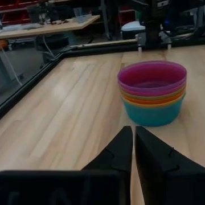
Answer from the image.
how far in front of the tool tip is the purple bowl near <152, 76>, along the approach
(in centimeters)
about 27.4 centimeters
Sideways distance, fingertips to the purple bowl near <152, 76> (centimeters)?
right by 5.6 centimeters
